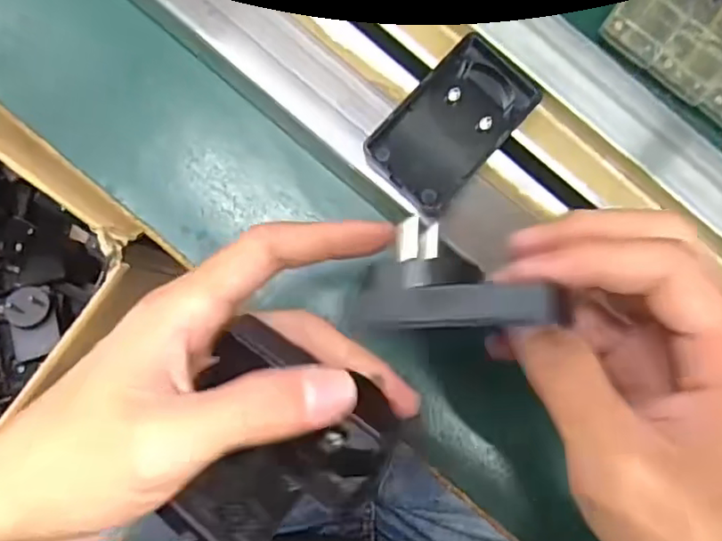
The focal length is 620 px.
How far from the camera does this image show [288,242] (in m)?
0.223

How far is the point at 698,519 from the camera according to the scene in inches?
7.03

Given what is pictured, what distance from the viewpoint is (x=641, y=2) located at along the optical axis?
31.5 centimetres

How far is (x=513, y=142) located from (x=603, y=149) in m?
0.040

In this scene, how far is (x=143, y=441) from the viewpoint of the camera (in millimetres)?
180

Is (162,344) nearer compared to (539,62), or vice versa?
(162,344)

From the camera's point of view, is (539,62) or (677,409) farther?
(539,62)

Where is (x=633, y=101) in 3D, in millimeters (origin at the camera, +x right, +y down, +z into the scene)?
(120, -74, 264)

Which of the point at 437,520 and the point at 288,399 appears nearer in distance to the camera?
the point at 288,399

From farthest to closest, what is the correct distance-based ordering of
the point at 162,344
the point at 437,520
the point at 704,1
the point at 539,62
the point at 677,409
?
the point at 437,520, the point at 704,1, the point at 539,62, the point at 162,344, the point at 677,409

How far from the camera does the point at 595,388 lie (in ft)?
0.606

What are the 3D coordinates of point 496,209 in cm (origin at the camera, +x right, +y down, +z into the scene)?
(6.1, -2.7, 27.3)

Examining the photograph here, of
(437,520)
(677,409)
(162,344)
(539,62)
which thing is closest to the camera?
(677,409)

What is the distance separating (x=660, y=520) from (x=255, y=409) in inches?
4.89

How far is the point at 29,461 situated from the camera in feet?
0.628

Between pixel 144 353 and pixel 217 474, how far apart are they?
58 millimetres

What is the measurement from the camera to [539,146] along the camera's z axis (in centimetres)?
28.0

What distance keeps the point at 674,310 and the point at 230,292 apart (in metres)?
0.144

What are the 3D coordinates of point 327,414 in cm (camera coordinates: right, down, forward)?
(-1.0, 4.5, 19.2)

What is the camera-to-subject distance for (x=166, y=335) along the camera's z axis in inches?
8.01

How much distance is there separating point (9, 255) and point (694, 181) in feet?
2.156

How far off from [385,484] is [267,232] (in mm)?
363

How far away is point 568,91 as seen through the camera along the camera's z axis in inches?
10.43
